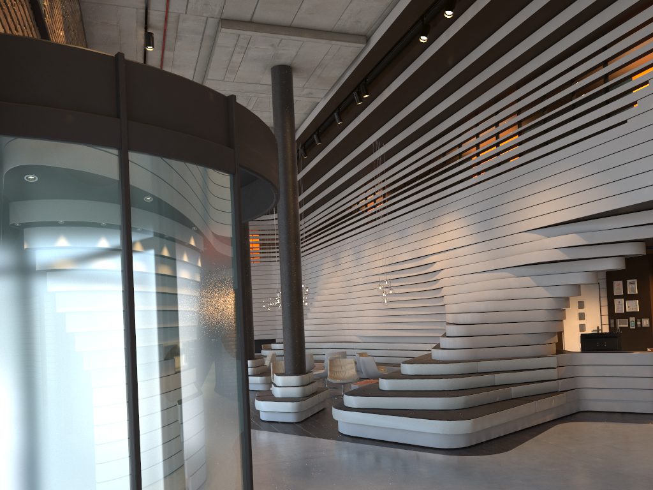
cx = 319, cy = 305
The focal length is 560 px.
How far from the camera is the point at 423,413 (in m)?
7.21

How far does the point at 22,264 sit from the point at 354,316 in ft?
46.5

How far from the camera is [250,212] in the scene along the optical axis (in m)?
4.38

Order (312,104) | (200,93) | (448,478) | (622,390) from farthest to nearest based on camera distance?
(312,104)
(622,390)
(448,478)
(200,93)

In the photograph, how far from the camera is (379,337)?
15103 millimetres

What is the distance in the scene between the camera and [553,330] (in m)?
8.73

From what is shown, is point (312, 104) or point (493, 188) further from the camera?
point (312, 104)

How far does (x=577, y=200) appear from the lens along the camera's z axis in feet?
25.9

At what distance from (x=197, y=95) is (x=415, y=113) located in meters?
9.27

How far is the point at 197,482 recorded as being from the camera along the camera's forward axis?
8.15 feet

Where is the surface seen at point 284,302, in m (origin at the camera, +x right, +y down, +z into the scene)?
(-0.60, -0.05, 9.58)

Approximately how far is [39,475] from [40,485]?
0.13ft

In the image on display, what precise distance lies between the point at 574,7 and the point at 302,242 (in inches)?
570

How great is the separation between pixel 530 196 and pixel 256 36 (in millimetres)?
4918

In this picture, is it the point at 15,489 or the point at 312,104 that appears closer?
the point at 15,489

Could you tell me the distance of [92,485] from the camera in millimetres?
2179

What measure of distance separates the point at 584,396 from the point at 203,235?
26.0 ft

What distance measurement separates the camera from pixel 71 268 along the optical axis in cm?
217

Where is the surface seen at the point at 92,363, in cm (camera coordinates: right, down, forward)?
(-89, 22, 220)

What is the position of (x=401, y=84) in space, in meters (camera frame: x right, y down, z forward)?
(1.46, -3.97, 10.10)

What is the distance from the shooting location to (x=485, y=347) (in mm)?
8806

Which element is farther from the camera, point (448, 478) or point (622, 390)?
point (622, 390)

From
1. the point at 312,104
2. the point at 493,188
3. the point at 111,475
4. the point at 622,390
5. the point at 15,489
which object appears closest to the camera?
the point at 15,489
